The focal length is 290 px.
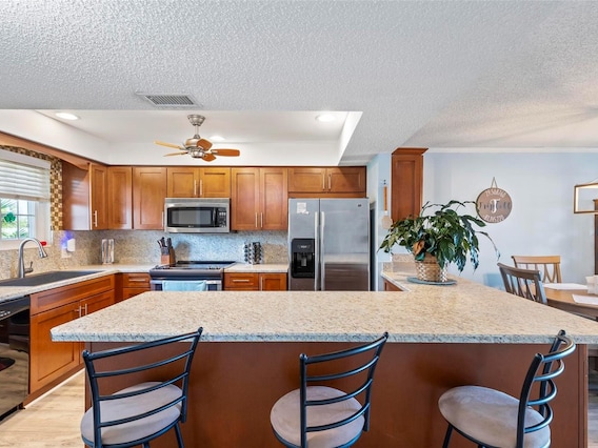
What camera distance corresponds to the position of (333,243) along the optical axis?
3225mm

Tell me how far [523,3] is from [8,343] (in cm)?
336

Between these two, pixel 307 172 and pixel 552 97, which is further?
pixel 307 172

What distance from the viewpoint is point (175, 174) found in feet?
12.3

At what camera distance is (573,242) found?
3611 millimetres

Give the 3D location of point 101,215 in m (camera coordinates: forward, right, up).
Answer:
(3.67, -2.37, 0.11)

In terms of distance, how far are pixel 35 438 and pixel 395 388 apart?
7.55 ft

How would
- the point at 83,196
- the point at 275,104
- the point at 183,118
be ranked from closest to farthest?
the point at 275,104
the point at 183,118
the point at 83,196

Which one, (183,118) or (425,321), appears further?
(183,118)

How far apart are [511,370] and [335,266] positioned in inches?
80.4

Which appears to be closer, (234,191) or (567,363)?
(567,363)

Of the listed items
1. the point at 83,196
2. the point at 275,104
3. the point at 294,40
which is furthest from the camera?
the point at 83,196

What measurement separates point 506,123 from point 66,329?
3608mm

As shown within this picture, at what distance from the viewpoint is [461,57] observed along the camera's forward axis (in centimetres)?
129

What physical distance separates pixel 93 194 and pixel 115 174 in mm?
378

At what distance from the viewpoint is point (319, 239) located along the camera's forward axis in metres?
3.25

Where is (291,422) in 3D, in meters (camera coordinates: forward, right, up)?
(1.00, -0.02, -0.67)

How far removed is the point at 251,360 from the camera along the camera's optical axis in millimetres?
1314

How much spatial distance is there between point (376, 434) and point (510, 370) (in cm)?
66

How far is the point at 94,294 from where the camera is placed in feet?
9.91

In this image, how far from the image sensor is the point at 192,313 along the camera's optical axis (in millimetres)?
1403

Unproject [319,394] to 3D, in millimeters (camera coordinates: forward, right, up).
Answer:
(1130, 82, -661)

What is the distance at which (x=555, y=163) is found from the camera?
363 centimetres
